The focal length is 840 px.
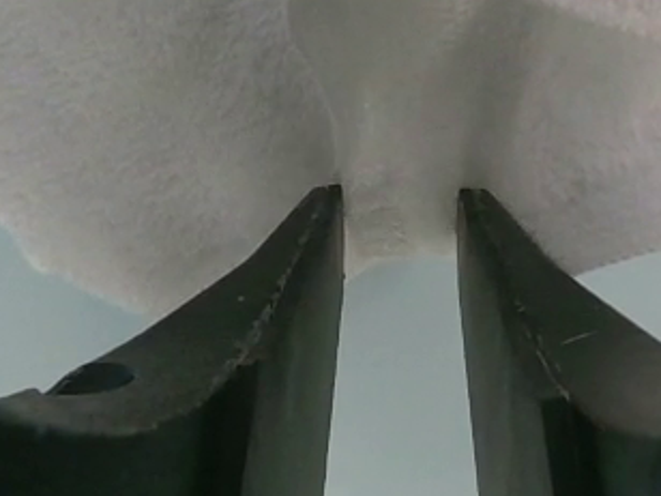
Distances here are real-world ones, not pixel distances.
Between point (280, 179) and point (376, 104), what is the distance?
0.077ft

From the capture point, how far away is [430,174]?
160mm

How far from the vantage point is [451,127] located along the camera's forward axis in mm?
156

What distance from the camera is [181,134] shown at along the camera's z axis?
162 millimetres

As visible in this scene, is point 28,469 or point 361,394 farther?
point 361,394

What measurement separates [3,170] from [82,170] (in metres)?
0.015

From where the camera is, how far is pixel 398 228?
165mm

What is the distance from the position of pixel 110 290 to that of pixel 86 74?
44 millimetres

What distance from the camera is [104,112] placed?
0.162 m

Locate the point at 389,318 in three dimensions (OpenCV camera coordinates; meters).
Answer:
(0.014, 0.015, 0.187)

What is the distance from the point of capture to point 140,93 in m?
0.161

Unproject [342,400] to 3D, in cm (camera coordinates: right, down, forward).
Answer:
(0.4, 3.5, 19.6)

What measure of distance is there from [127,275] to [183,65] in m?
0.044

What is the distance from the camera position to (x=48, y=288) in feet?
0.569

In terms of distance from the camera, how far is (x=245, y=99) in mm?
159

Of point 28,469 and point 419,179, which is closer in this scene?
point 28,469

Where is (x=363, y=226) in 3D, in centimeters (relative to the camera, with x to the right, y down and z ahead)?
(0.7, -0.5, 16.4)

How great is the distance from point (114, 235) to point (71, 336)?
27mm

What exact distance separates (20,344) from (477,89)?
0.107m

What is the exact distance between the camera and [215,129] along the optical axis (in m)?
0.161
